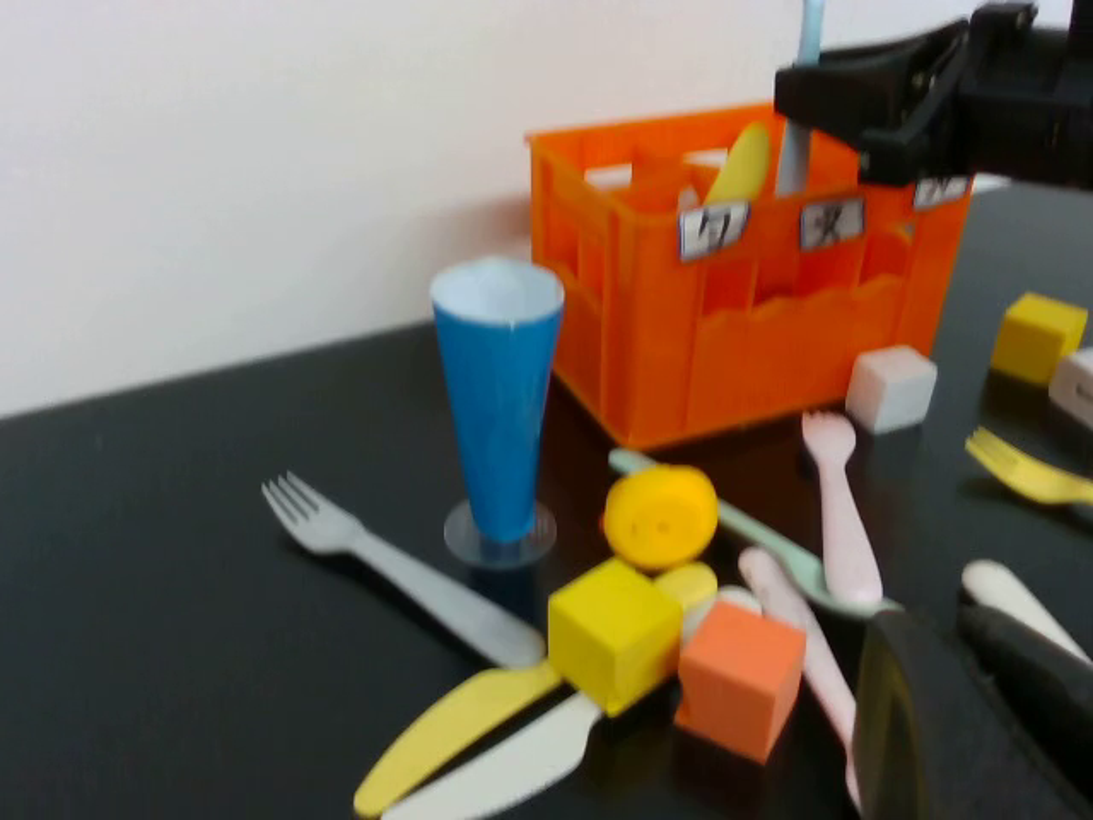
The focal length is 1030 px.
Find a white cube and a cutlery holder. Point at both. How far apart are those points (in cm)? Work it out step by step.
White cube: at (894, 380), depth ≈ 53.6 cm
Cutlery holder: at (726, 315), depth ≈ 51.0 cm
Difference in the image plane ≈ 9.6 cm
Depth difference = 53.6 - 51.0 = 2.6 cm
Total distance = sqrt(difference in the image plane^2 + depth difference^2) = sqrt(9.6^2 + 2.6^2) = 9.9 cm
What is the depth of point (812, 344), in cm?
54.3
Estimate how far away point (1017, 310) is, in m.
0.601
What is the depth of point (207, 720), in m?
0.387
